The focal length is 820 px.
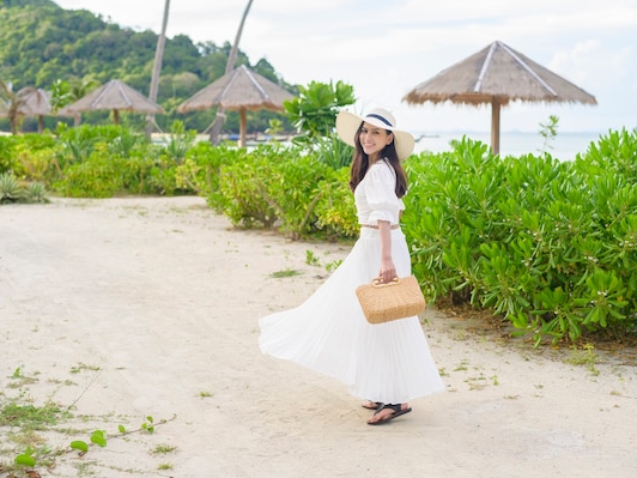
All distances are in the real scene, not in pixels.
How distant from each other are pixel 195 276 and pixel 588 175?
4.11 meters

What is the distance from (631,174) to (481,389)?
2.83 meters

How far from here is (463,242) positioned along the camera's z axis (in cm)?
613

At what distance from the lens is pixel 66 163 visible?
58.2ft

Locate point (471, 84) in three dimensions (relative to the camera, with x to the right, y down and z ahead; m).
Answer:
(2.84, -2.87, 15.24)

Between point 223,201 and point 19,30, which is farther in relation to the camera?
point 19,30

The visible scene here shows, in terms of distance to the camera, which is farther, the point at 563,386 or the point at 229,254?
the point at 229,254

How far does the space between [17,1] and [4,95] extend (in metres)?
15.7

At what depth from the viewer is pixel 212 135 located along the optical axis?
3142 cm

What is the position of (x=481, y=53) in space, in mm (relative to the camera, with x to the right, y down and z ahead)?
(3184, -3616, 15973)

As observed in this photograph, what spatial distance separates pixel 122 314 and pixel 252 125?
145 ft

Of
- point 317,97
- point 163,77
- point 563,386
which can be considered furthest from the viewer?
point 163,77

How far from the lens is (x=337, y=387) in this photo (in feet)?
16.6

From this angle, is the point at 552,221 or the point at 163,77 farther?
the point at 163,77

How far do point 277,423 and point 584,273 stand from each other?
253 cm

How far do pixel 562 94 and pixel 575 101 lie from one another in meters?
0.51

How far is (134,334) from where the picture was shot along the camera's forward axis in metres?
6.28

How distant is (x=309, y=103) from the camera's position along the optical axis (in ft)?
38.0

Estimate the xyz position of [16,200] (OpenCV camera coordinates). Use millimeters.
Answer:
(-5574, -707, 15141)

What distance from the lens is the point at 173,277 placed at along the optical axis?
8.49 m

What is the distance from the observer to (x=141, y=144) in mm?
18588

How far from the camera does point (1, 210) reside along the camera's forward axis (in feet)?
45.7

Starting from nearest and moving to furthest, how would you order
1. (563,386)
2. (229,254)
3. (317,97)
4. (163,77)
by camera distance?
(563,386) → (229,254) → (317,97) → (163,77)
